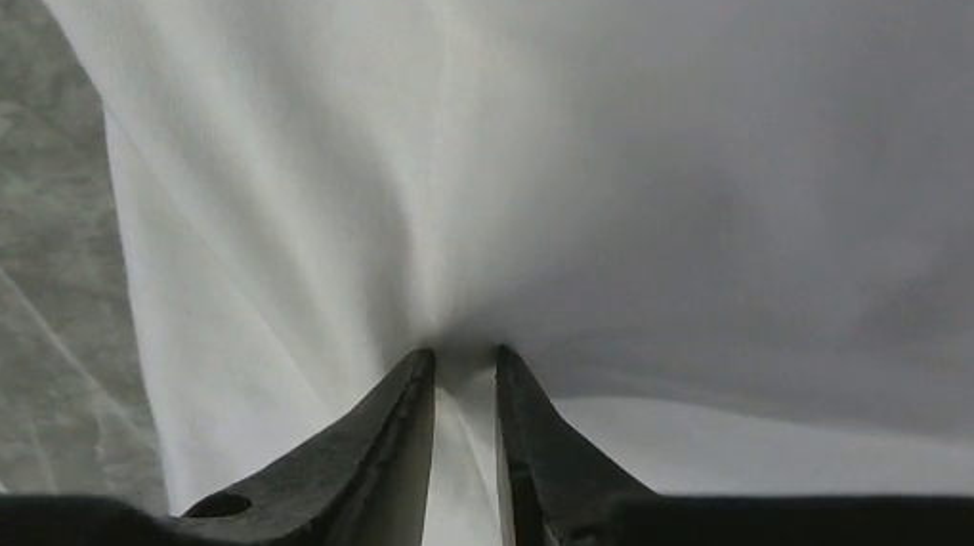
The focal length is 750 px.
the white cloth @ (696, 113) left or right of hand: Right
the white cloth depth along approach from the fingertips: 1.0 cm
